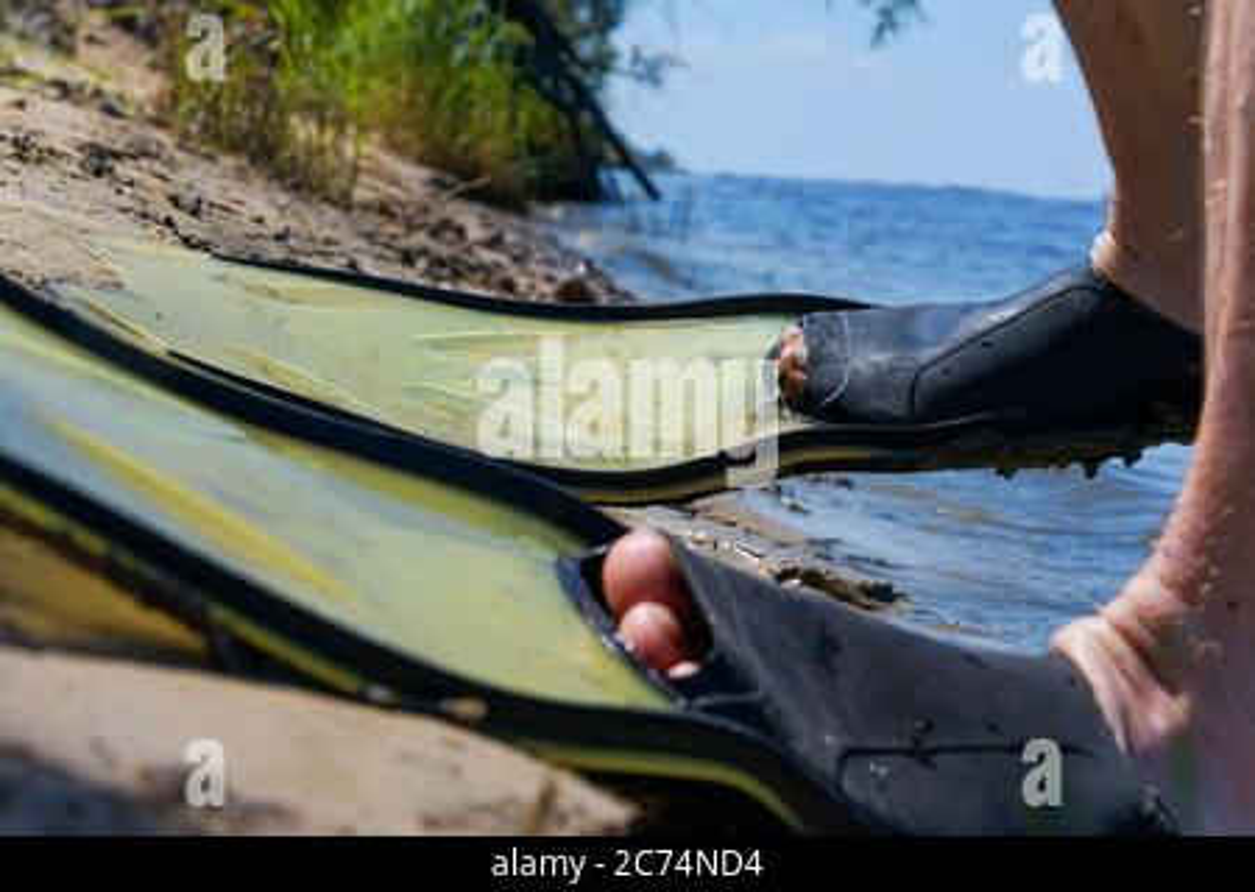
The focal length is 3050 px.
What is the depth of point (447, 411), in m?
1.55
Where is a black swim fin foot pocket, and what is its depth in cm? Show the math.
Pixel: (899, 720)
Opposite edges: (570, 575), (1172, 826)
Apparent span = √((1172 − 570)² + (826 − 575)²) = 652 px
Physical span ≈ 24.0 cm
Distance = focal length × physical span / apparent span = 3050 × 24.0 / 652 = 112.3 cm
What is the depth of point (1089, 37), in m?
1.57
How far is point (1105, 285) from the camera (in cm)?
153.7
